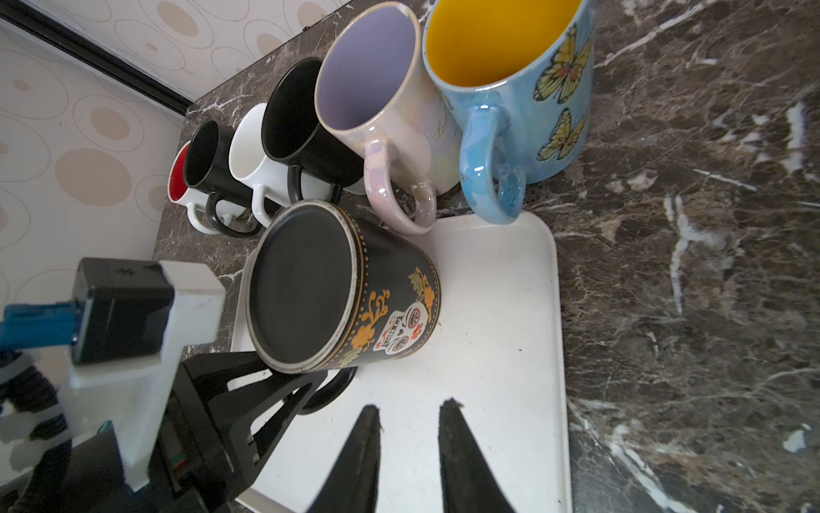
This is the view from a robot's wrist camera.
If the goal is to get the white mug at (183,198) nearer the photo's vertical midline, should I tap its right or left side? Left.
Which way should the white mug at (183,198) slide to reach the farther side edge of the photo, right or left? Right.
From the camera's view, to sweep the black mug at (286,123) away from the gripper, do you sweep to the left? Yes.
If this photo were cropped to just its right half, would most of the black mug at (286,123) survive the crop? No.
